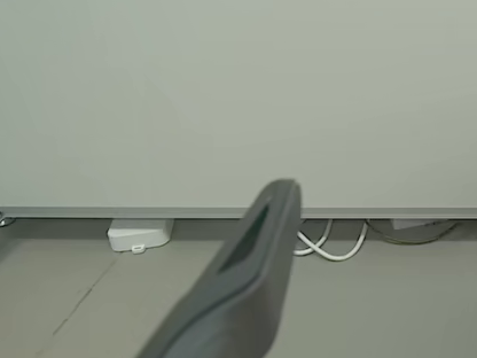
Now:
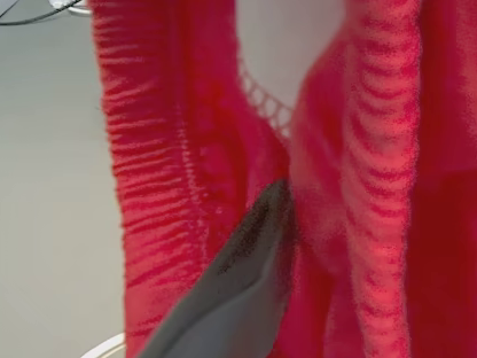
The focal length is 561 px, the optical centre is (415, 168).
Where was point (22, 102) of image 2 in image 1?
out of view
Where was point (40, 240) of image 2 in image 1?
out of view
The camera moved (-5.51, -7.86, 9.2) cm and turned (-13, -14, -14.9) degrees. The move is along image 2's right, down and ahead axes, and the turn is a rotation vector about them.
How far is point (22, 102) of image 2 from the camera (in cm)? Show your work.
Same point in image 1: out of view, so can't triangulate
Depth by eye: about 88.5 cm
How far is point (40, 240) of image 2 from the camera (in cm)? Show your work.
Same point in image 1: out of view, so can't triangulate
Depth by eye: about 69.4 cm
